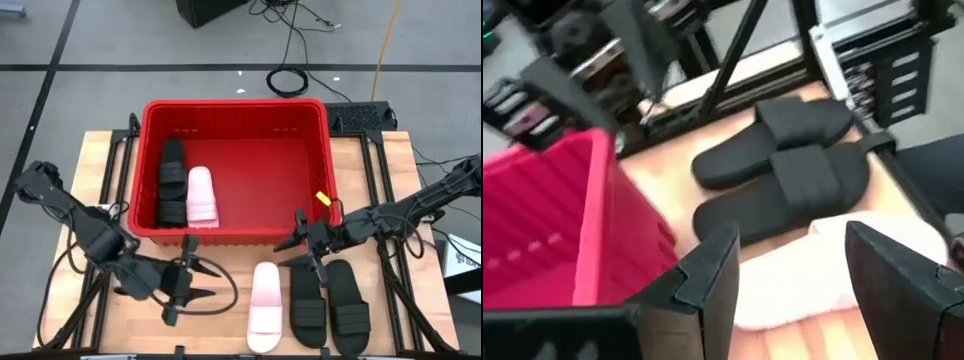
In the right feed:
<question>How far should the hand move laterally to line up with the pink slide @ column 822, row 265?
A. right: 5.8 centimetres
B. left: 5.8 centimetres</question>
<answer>A</answer>
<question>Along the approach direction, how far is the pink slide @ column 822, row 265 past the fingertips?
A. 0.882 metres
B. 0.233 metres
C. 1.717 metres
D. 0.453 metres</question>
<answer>B</answer>
